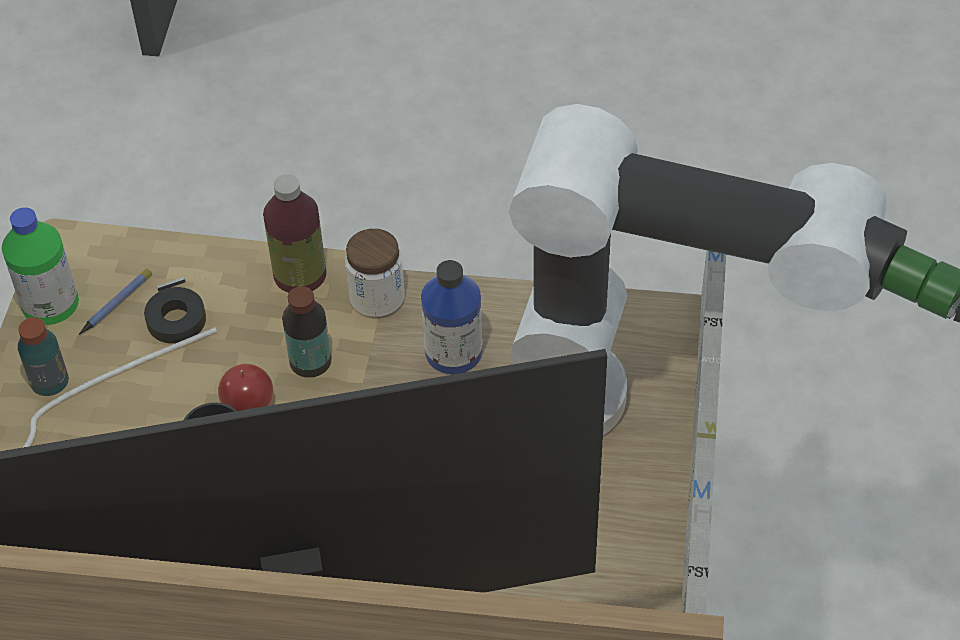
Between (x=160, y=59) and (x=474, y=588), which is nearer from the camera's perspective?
(x=474, y=588)

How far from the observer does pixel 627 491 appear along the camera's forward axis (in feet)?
6.980

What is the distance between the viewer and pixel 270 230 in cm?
222.9

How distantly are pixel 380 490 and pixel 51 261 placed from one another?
681 mm

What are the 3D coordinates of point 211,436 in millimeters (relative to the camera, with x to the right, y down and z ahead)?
(-227, 98, 1599)

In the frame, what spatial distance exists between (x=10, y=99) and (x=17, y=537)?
2.230 m

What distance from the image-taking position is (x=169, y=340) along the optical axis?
89.07 inches

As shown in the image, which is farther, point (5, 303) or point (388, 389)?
point (5, 303)

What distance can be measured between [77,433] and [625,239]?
1514 millimetres

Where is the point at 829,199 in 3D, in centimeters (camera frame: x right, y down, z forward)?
(35.7, -12.3, 193.4)

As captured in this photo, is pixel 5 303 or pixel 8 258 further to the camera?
pixel 5 303

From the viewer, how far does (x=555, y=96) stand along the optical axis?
3712 millimetres

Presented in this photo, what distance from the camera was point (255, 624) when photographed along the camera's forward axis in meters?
1.580

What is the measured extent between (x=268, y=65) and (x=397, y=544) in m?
2.142

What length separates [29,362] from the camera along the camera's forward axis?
2.173 meters

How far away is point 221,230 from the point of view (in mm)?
3518

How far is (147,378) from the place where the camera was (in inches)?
88.04
